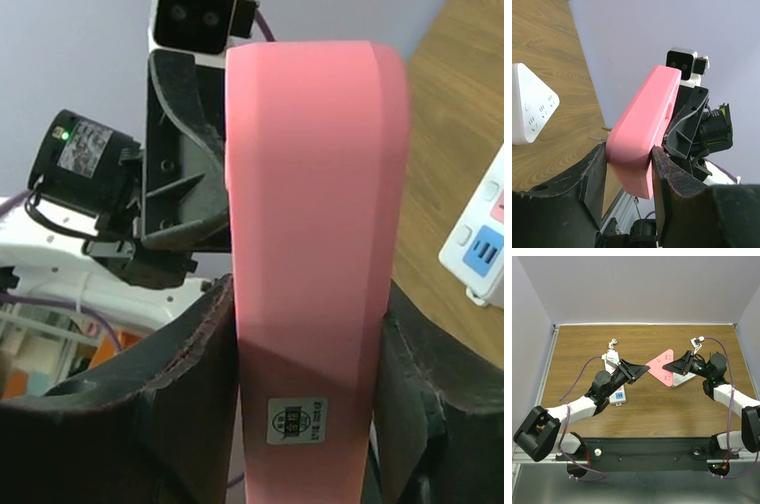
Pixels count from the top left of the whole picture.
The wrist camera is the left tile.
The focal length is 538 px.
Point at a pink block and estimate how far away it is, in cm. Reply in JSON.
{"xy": [312, 223], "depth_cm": 9.6}
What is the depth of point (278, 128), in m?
0.09
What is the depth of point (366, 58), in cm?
9.1
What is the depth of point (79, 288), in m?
0.53
